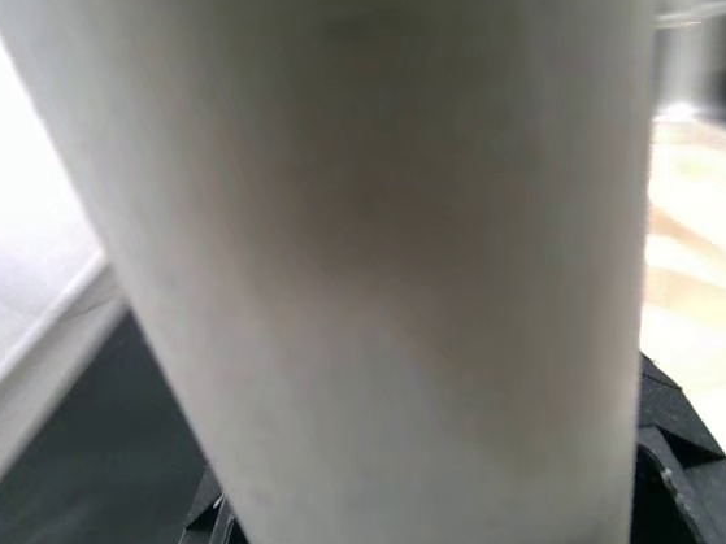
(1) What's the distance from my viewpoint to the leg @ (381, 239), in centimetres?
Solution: The leg @ (381, 239) sits about 4.9 centimetres away.
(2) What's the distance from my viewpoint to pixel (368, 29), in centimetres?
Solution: Pixel (368, 29) sits about 4.3 centimetres away.
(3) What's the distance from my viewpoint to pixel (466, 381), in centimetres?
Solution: Pixel (466, 381) sits about 5.4 centimetres away.
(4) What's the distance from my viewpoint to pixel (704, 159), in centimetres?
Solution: Pixel (704, 159) sits about 35.6 centimetres away.
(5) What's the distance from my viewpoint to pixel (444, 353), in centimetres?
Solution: Pixel (444, 353) sits about 5.2 centimetres away.
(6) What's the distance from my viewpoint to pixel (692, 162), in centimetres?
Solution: Pixel (692, 162) sits about 35.6 centimetres away.
